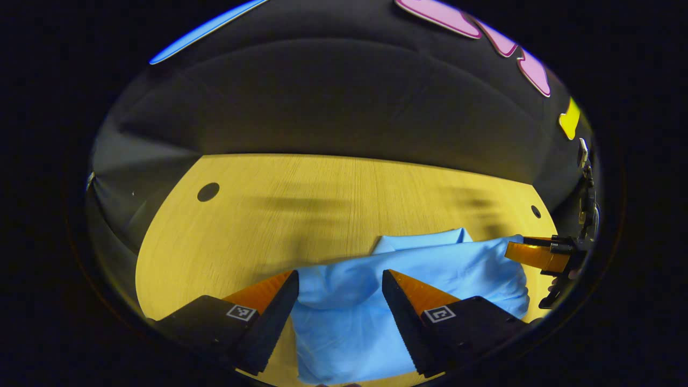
Question: Measured from the camera, is the spot at (401,127) farther than the spot at (265,243)?
Answer: yes

Question: Which is the more faraway one, the spot at (266,74) or the wooden table @ (301,204)? Reply in plain English.
Answer: Between the spot at (266,74) and the wooden table @ (301,204), the object deeper in the scene is the wooden table @ (301,204).

Question: What is the distance between the wooden table @ (301,204) and the spot at (265,243), measured point to point? Answer in centimetres. No need to be exact. Reply in plain English.
Answer: The vector from the wooden table @ (301,204) to the spot at (265,243) has a length of 9 cm.

Question: Identify whichever of the spot at (208,267) and the spot at (451,200) lies farther from the camera. Reply in plain English.
Answer: From the camera's viewpoint, the farther of the spot at (208,267) and the spot at (451,200) is the spot at (451,200).

